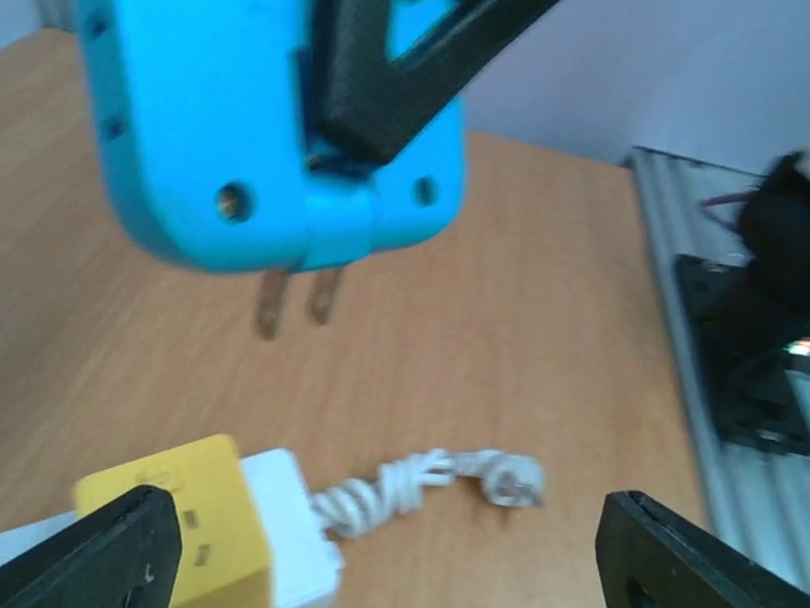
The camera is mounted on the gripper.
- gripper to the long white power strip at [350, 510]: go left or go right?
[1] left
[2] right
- [1]
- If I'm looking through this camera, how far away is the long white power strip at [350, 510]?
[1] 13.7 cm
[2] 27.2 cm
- [2]
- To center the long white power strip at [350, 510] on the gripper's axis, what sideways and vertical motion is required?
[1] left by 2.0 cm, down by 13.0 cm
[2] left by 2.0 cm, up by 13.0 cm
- [1]
